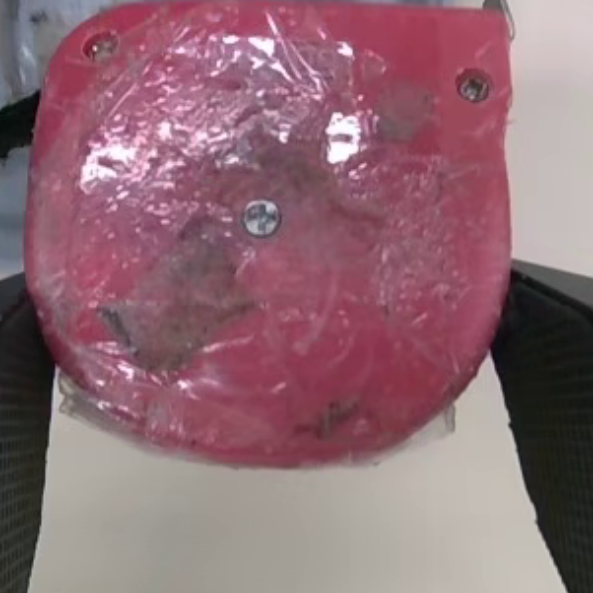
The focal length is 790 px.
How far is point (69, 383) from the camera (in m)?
0.092
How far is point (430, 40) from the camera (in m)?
0.095
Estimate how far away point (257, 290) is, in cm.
9.0
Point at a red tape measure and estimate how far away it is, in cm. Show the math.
Location: (270, 249)
Edges: (26, 223), (511, 241)
Size in the image = √((511 - 26)² + (241 - 223)²) = 485 px
Real size ≈ 5.7 cm
Depth = focal length · real size / size in the image = 790 · 5.7 / 485 = 9.3 cm
